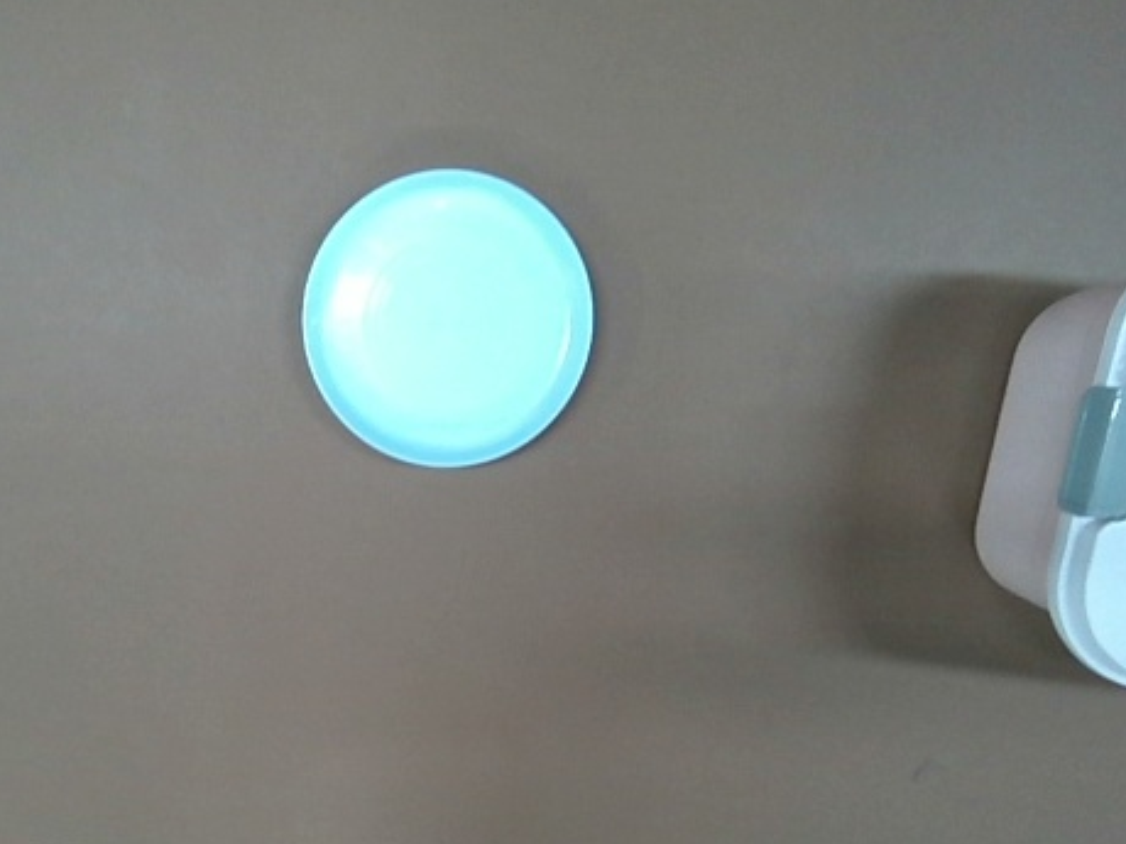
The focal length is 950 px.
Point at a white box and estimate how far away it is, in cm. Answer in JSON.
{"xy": [1124, 505], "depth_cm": 47.1}
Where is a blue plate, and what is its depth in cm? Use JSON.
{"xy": [446, 319], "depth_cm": 61.8}
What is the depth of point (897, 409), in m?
0.620
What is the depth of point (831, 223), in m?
0.601
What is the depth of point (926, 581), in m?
0.640
